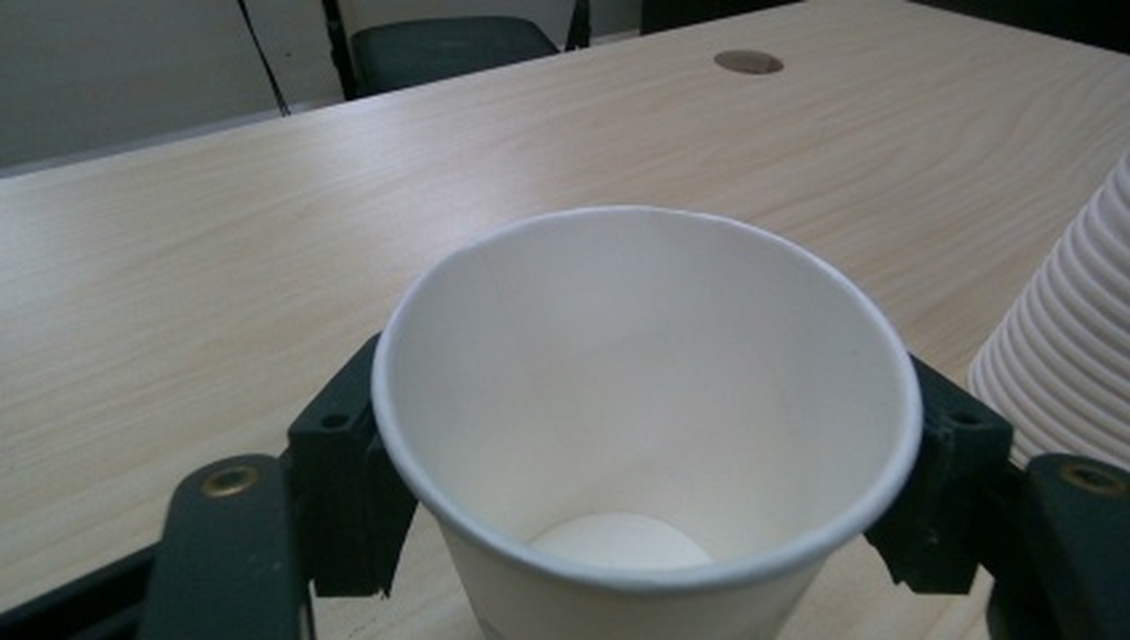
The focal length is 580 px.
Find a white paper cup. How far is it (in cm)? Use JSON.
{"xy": [646, 388], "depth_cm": 10.7}
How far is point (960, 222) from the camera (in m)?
0.262
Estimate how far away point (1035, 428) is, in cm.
16.2
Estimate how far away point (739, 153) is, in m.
0.307
